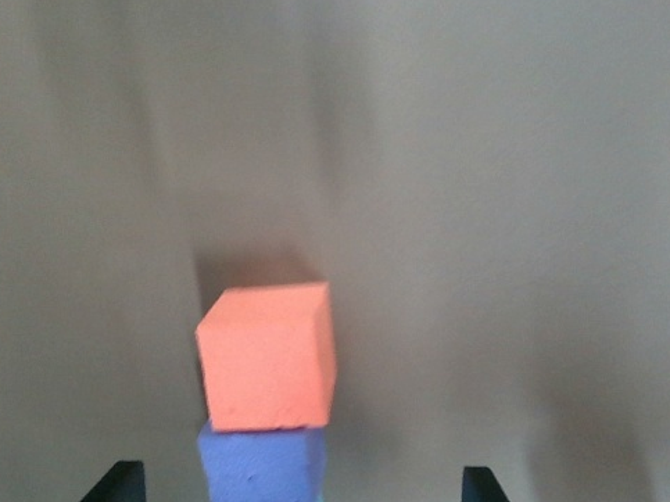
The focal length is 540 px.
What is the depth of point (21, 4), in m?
0.278
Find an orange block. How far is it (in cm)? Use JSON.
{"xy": [265, 339], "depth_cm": 26.4}
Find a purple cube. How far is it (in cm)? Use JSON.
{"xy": [265, 474], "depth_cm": 29.1}
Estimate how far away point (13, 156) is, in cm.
30.4
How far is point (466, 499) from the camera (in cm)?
15.0
